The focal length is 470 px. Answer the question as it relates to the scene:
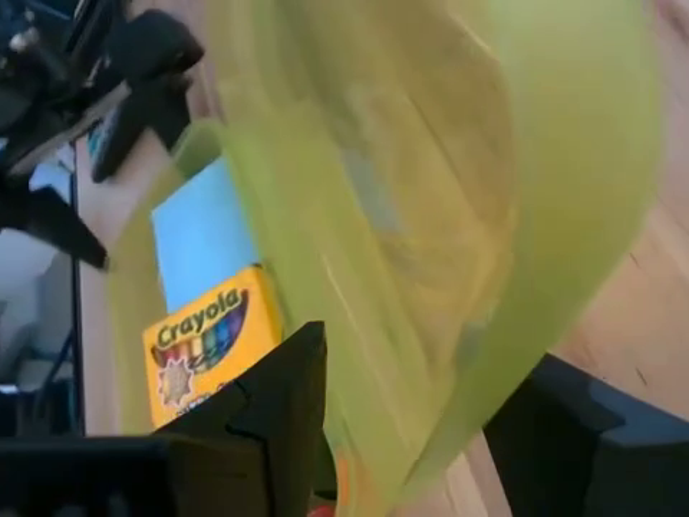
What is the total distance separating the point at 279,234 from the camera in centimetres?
20.9

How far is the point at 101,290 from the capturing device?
1.352 ft

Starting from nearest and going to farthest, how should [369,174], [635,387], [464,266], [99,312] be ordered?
1. [635,387]
2. [464,266]
3. [369,174]
4. [99,312]

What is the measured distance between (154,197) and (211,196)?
0.227ft

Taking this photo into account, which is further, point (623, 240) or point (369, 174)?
point (369, 174)

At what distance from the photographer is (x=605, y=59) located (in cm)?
15.0

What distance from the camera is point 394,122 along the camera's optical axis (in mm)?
212

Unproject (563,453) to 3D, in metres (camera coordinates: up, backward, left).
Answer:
(-0.027, -0.064, -0.031)

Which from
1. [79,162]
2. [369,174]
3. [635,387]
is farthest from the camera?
[79,162]

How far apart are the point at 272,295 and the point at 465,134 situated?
103 mm

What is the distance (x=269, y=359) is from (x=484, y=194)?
0.399 feet

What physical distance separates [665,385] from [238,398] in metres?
0.12

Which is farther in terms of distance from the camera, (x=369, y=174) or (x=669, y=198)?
(x=369, y=174)

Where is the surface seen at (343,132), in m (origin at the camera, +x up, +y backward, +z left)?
(0.063, -0.232, 0.000)

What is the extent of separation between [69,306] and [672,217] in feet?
1.64

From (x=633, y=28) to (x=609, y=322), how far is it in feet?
0.32

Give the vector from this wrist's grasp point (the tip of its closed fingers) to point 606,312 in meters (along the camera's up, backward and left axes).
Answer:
(0.002, -0.031, -0.067)

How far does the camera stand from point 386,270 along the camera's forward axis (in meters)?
0.20

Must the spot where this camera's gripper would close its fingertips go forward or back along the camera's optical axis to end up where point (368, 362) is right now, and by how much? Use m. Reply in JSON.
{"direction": "forward", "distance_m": 0.074}

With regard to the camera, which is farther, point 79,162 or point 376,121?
point 79,162

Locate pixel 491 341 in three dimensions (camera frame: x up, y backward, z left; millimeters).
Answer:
(-16, -91, -29)

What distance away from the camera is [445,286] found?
0.589ft

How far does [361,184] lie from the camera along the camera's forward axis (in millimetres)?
216

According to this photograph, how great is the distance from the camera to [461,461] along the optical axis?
0.16 meters

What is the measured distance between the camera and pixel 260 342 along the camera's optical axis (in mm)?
185

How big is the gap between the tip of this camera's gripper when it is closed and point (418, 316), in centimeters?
7.7

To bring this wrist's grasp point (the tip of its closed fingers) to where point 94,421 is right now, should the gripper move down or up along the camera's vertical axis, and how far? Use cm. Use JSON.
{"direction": "down", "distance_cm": 11.2}
